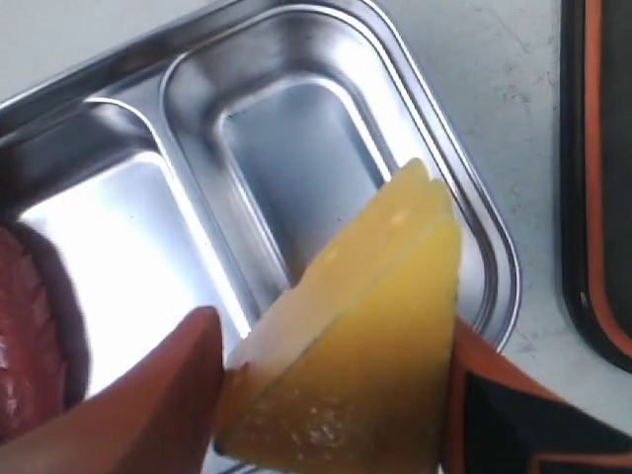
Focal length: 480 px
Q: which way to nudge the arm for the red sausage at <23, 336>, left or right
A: left
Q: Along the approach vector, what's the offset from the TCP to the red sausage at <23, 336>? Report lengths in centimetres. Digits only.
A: 6
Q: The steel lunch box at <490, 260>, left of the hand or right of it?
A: right
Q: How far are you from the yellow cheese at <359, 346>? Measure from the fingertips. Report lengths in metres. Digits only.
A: 0.03
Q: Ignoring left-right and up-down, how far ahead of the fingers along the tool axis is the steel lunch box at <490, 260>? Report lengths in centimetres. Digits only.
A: 5
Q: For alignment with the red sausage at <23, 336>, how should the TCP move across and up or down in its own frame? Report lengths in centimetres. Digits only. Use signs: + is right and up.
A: -12, -4
